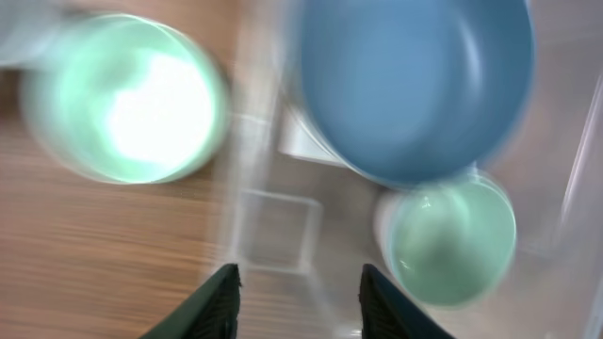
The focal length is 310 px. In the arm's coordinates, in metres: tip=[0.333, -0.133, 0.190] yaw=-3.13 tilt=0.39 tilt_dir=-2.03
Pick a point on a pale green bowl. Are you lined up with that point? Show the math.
Pale green bowl: at (124, 94)
Going straight down, the gripper lands at: (261, 181)
Offset right in the image ≈ -0.117 m
Offset up in the image ≈ 0.077 m
Image right, in the arm's axes = (cos(yaw), sin(yaw)) = (cos(-3.13), sin(-3.13)) = (-1.000, -0.012)
Image up, in the arm's axes = (-sin(yaw), cos(yaw)) = (0.012, -1.000)
Move = offset right × image right + offset up × image up = -0.117 × (-1.000, -0.012) + 0.077 × (0.012, -1.000) = (0.118, -0.076) m
Goal = tip + move = (0.333, -0.133) + (0.118, -0.076) = (0.451, -0.209) m
Distance to move = √(0.118² + (-0.076)²) = 0.140 m
Lined up (within 0.02 m)? 0.140 ≥ 0.02, so no
